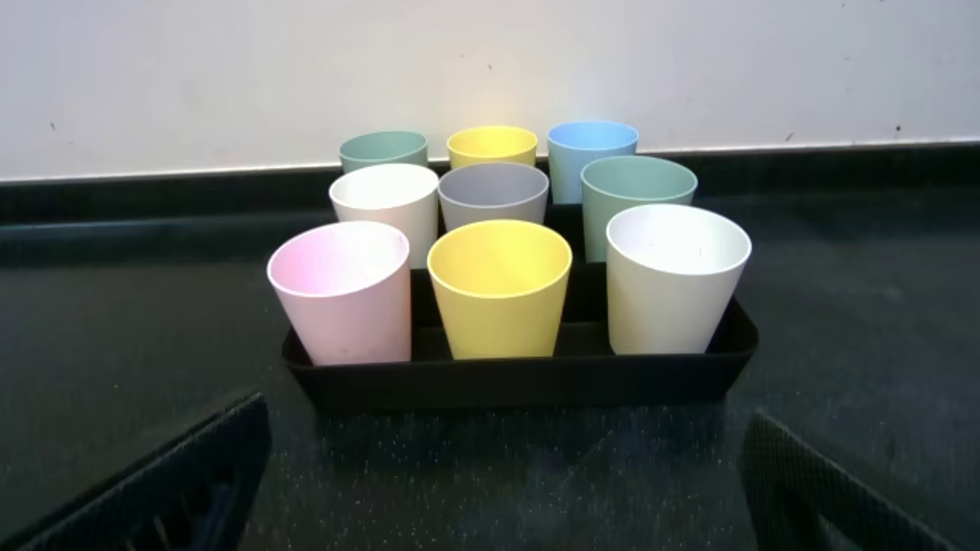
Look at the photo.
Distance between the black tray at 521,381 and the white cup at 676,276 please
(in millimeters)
96 millimetres

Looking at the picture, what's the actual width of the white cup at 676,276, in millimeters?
64 millimetres

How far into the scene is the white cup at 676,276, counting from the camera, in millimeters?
239 millimetres

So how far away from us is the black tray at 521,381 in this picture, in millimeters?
266 millimetres

